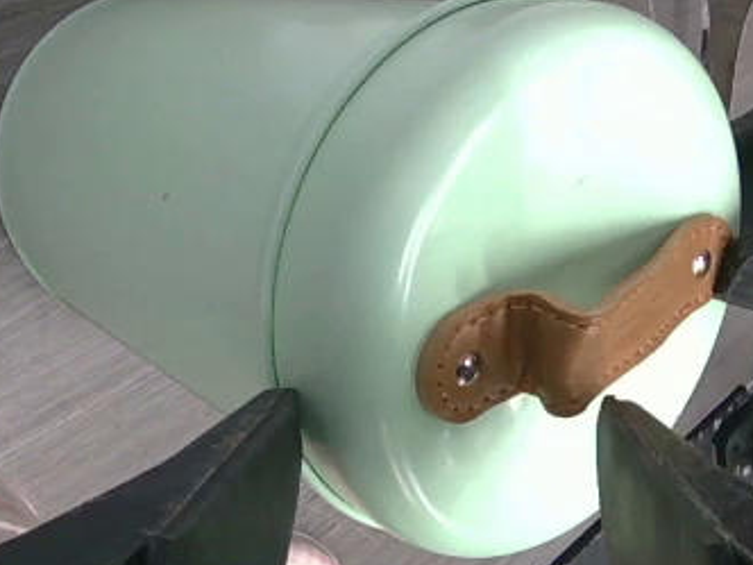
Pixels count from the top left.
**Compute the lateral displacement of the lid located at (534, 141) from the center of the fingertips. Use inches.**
0.6 inches right.

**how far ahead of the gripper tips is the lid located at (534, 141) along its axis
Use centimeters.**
Roughly 2.9 centimeters.

